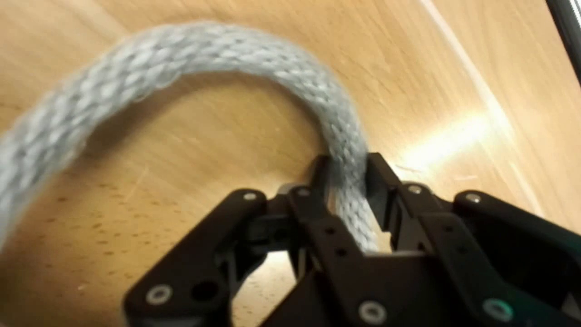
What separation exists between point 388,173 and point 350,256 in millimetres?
66

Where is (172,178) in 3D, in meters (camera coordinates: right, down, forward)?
(-0.052, 0.008, 0.142)

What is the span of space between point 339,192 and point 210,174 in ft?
0.21

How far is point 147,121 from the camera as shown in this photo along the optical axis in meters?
0.13

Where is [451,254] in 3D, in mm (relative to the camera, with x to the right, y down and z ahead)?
(42, 25, 87)

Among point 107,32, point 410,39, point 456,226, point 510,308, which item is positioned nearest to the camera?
point 510,308

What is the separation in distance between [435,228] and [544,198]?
179 millimetres

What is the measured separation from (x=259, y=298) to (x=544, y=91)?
0.664ft

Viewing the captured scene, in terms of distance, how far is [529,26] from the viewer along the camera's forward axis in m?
0.18

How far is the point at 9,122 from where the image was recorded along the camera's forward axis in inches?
4.68

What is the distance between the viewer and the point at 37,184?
113 millimetres

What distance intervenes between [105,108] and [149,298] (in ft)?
0.24

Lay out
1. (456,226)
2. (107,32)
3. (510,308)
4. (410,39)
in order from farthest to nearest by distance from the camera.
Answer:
1. (410,39)
2. (107,32)
3. (456,226)
4. (510,308)

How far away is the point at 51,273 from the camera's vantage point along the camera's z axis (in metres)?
0.14

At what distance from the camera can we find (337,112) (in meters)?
0.15

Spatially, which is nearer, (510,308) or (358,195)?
(510,308)

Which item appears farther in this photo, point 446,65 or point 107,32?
point 446,65

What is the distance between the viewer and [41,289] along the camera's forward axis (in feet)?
0.45

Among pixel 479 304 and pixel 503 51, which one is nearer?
pixel 479 304

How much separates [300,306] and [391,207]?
0.232 feet

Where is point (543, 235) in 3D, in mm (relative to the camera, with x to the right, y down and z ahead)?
(77, 23, 102)

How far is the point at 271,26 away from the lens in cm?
13.8

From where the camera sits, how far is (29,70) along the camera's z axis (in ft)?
0.38
